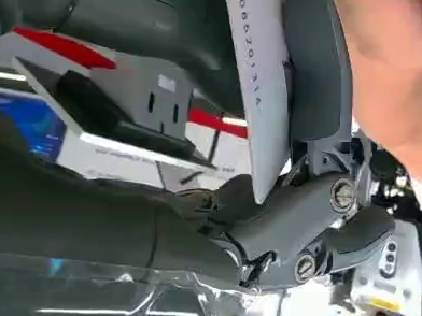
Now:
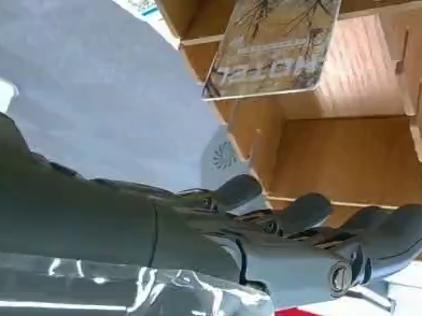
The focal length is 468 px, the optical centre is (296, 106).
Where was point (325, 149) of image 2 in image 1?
out of view
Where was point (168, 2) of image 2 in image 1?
out of view
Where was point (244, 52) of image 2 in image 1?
out of view
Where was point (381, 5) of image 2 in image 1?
out of view
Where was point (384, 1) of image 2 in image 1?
out of view
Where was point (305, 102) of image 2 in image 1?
out of view
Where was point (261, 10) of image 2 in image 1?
out of view
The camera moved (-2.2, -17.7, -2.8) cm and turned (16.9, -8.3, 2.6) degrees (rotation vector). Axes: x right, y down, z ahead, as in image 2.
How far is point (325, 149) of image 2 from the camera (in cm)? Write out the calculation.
In image 1: out of view, so can't triangulate
Estimated depth ~ 26.3 cm
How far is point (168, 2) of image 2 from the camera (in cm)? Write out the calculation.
In image 1: out of view, so can't triangulate
Estimated depth ~ 20.8 cm
